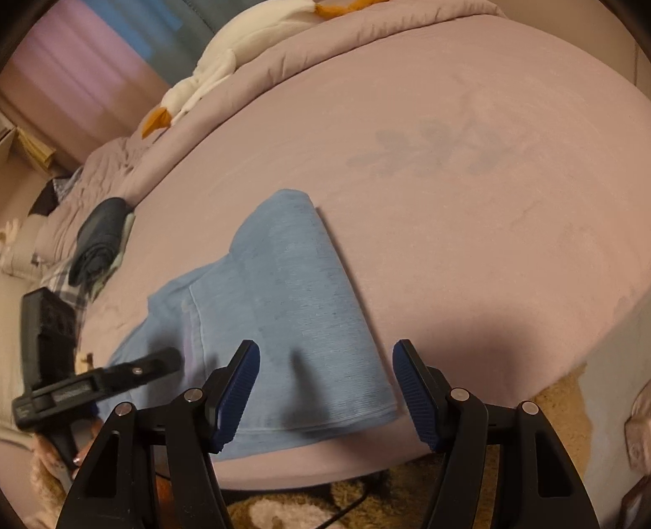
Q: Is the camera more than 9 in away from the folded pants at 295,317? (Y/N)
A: N
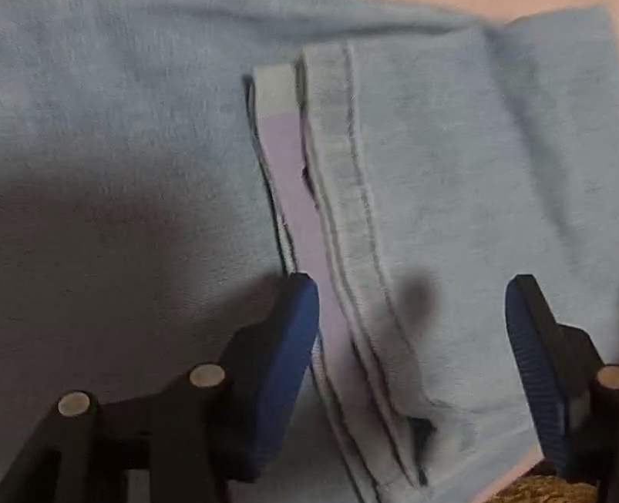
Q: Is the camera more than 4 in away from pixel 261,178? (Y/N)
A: Y
